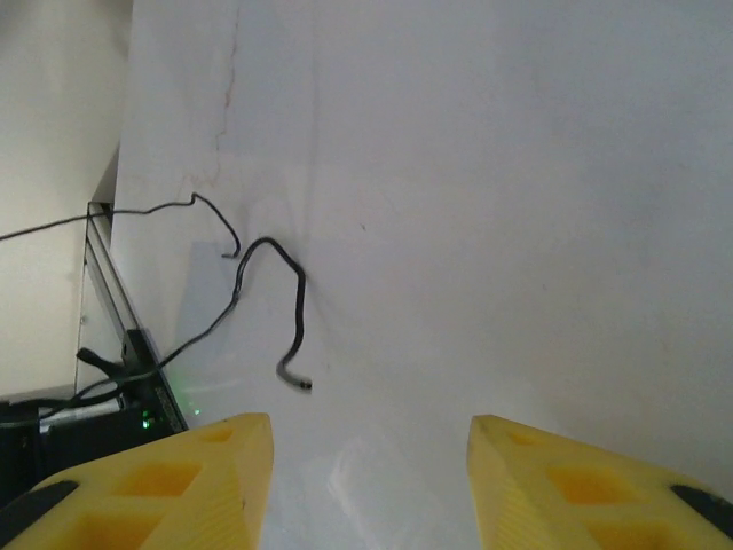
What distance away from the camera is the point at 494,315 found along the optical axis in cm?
11.2

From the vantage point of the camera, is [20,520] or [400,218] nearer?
[20,520]

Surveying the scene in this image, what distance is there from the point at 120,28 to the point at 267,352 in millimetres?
405

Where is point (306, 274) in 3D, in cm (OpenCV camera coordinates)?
(-2.2, 0.0, 17.5)

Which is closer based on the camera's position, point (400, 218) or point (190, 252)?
point (400, 218)

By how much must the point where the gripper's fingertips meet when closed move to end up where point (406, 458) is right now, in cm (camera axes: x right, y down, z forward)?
(1.1, 2.2, 4.3)

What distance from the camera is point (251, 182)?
207 millimetres

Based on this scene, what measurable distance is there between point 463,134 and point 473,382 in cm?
6.5

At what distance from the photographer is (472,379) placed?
11.7 centimetres

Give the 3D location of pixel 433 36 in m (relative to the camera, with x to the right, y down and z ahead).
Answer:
(0.019, -0.066, 0.123)

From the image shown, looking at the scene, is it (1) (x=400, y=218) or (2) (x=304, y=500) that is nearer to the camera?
(1) (x=400, y=218)

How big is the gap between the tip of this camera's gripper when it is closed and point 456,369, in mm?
37

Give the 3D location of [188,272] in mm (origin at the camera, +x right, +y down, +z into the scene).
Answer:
(-106, -2, 272)

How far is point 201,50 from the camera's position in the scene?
246 millimetres

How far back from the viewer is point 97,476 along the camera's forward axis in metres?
0.07

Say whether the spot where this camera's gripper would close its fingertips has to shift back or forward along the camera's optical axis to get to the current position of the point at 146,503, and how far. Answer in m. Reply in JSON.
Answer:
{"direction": "back", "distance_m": 0.034}

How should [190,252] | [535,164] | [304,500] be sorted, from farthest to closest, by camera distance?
[190,252] > [304,500] > [535,164]

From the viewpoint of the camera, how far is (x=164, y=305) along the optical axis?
31.1 cm

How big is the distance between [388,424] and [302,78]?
130mm

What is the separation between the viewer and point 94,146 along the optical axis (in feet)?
1.54

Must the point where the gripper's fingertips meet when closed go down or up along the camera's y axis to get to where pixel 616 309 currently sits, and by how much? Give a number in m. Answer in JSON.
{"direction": "up", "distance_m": 0.027}

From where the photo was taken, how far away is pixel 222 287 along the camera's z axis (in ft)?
0.77

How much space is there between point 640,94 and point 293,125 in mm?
126

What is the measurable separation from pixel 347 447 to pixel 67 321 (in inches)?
21.09

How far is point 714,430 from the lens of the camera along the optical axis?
78 millimetres

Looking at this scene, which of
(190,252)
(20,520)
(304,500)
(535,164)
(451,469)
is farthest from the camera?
(190,252)

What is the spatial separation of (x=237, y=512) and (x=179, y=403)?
0.25 meters
